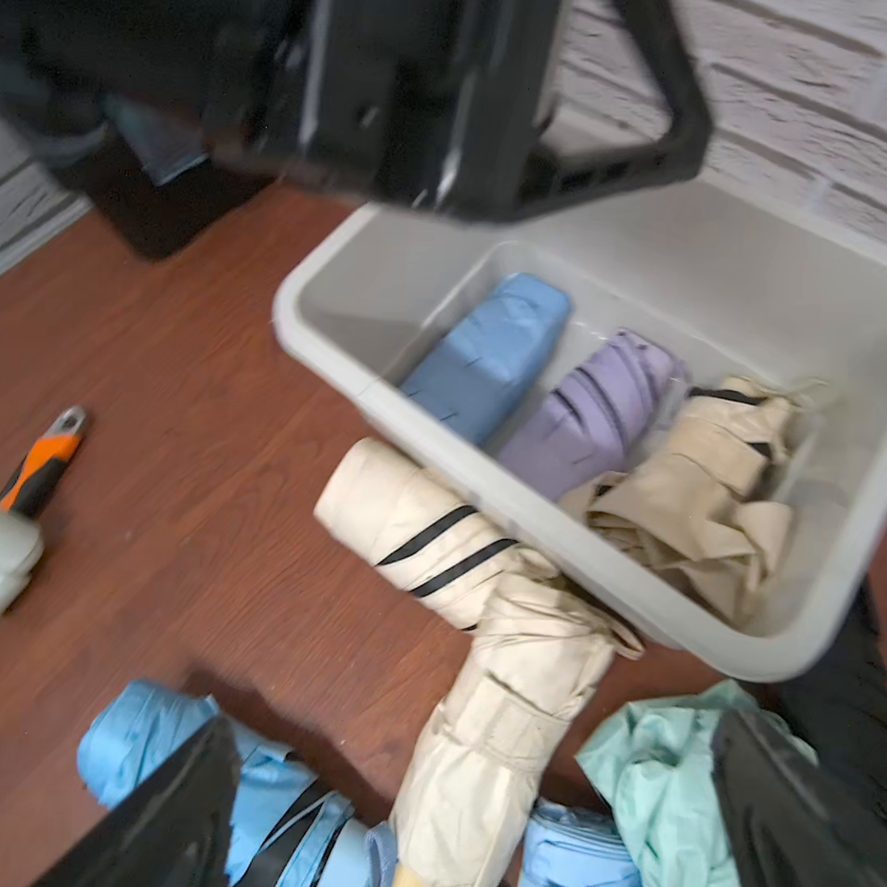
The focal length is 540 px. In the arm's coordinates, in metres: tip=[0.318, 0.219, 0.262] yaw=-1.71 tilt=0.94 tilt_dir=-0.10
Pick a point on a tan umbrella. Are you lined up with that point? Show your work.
Tan umbrella: pixel (509, 718)
Spot straight below the gripper: (505, 740)
Gap right in the image ≈ 0.002 m
Gap up in the image ≈ 0.009 m
Image right, in the arm's axes = (cos(yaw), sin(yaw)) = (cos(-1.71), sin(-1.71)) = (-0.139, -0.990)
Image up, in the arm's axes = (-sin(yaw), cos(yaw)) = (0.990, -0.139)
Move = gap right × image right + gap up × image up = 0.002 × (-0.139, -0.990) + 0.009 × (0.990, -0.139) = (0.009, -0.003) m
Target = tip + move = (0.318, 0.219) + (0.009, -0.003) = (0.327, 0.216) m
Distance to move = √(0.009² + (-0.003)²) = 0.009 m
Lined up (within 0.02 m)? 0.009 < 0.02, so yes
